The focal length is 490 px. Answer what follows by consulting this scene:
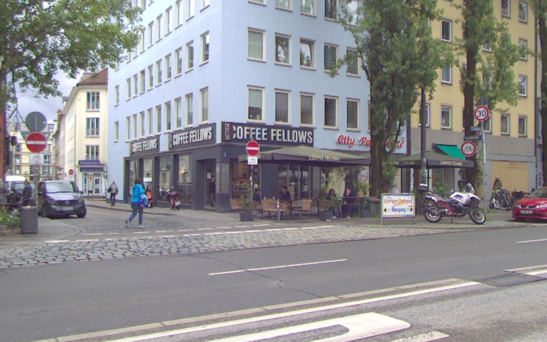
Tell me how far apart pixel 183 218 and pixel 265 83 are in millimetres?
9724

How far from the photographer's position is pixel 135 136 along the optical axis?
35488 millimetres

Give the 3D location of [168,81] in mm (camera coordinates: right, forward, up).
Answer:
(-6561, 29999, 5336)

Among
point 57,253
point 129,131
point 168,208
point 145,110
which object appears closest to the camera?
point 57,253

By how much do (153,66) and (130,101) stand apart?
5249 mm

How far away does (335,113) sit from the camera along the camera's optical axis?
28.7 metres

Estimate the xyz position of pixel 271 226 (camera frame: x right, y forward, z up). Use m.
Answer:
(-0.09, 15.29, -1.66)

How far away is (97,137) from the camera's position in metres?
53.6

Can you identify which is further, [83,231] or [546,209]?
[546,209]

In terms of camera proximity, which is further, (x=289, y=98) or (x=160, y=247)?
(x=289, y=98)

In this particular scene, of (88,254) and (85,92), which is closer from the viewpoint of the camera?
(88,254)

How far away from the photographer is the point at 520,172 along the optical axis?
1525 inches

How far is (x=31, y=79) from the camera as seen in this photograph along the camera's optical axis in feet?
53.5

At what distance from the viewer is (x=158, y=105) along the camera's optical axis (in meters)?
32.5

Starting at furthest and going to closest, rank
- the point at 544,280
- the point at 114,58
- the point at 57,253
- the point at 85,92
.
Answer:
the point at 85,92 > the point at 114,58 > the point at 57,253 > the point at 544,280

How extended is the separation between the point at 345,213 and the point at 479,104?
22.2 feet

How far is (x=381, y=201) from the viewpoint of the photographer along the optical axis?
56.1 feet

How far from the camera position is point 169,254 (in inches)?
398

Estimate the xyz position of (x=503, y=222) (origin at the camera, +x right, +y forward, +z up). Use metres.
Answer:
(8.13, 17.73, -1.75)

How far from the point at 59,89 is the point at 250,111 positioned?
13.5 m

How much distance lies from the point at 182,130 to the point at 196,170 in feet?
8.67

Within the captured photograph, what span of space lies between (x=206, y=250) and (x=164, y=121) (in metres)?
21.6

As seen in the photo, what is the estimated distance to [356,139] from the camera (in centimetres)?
2944
